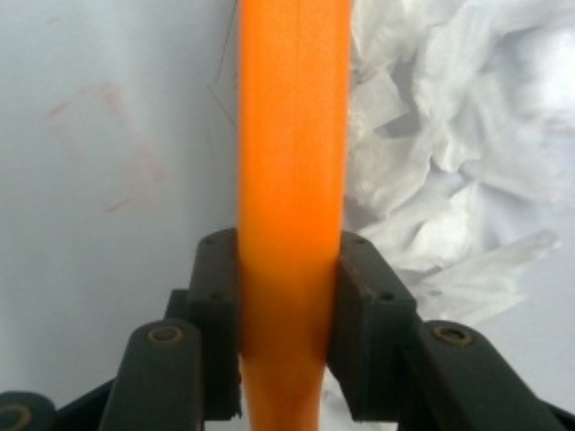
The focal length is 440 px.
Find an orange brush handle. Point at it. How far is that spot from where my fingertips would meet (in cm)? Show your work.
Where the fingertips would meet: at (277, 266), depth ~ 11.2 cm
Orange brush handle: at (294, 31), depth ~ 8.1 cm
Ahead = object depth - fingertip depth = 8.1 - 11.2 = -3.1 cm
Right of the fingertips ~ 0.1 cm
Down from the fingertips ~ -4.6 cm
Distance = sqrt(ahead**2 + right**2 + down**2) = sqrt((-3.1)**2 + 0.1**2 + (-4.6)**2) = 5.5 cm
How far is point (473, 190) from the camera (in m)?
0.165
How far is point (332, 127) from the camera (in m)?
0.085
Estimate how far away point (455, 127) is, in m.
0.163
